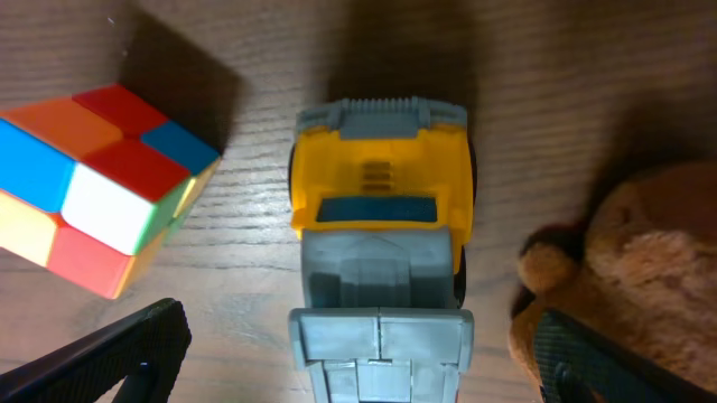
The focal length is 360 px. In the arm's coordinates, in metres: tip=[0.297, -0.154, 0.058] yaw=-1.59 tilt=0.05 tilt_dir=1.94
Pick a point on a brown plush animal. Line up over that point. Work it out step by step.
Brown plush animal: pixel (639, 290)
Spot straight below the gripper: (354, 333)
Offset right in the picture ≈ 0.087 m
Offset up in the picture ≈ 0.000 m
Picture right, in the arm's axes = (cos(yaw), sin(yaw)) = (cos(-1.59), sin(-1.59)) = (-0.019, -1.000)
Picture up, in the arm's axes = (-sin(yaw), cos(yaw)) = (1.000, -0.019)
Move = offset right * picture right + offset up * picture up = 0.087 * (-0.019, -1.000) + 0.000 * (1.000, -0.019) = (-0.002, -0.087) m
New position = tip + move = (0.297, -0.154) + (-0.002, -0.087) = (0.295, -0.241) m
Length of the move = sqrt((-0.002)^2 + (-0.087)^2) = 0.087 m
Already lined up (within 0.02 m)? 0.087 >= 0.02, so no
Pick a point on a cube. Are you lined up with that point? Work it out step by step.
Cube: pixel (108, 169)
Spot straight below the gripper: (354, 333)
Offset right in the picture ≈ -0.076 m
Offset up in the picture ≈ 0.034 m
Picture right, in the arm's axes = (cos(yaw), sin(yaw)) = (cos(-1.59), sin(-1.59)) = (-0.019, -1.000)
Picture up, in the arm's axes = (-sin(yaw), cos(yaw)) = (1.000, -0.019)
Move = offset right * picture right + offset up * picture up = -0.076 * (-0.019, -1.000) + 0.034 * (1.000, -0.019) = (0.035, 0.075) m
New position = tip + move = (0.297, -0.154) + (0.035, 0.075) = (0.332, -0.079) m
Length of the move = sqrt(0.035^2 + 0.075^2) = 0.083 m
Lined up (within 0.02 m)? 0.083 >= 0.02, so no
